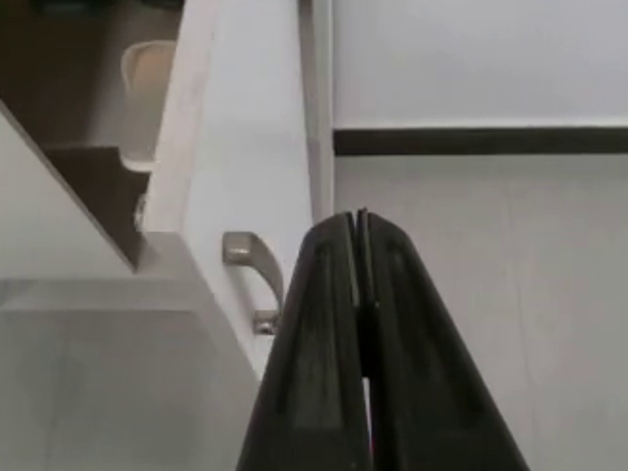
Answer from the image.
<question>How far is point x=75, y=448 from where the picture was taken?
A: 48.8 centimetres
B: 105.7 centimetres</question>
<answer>B</answer>
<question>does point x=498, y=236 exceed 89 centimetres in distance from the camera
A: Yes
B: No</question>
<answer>A</answer>
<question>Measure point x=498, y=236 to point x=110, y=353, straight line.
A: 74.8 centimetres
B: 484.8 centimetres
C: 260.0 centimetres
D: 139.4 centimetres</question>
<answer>A</answer>
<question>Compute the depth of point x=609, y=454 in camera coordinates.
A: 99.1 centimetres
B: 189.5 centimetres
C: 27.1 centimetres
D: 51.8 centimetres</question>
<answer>A</answer>
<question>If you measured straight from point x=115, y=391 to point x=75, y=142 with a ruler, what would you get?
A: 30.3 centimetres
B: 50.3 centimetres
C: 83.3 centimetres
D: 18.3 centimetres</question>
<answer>B</answer>
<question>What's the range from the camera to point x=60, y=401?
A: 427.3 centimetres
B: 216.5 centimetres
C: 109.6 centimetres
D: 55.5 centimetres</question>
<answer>C</answer>
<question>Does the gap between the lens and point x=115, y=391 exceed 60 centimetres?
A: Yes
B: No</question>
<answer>A</answer>
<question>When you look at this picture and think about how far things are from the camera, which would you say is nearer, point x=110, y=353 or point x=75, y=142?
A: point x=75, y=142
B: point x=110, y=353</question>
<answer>A</answer>
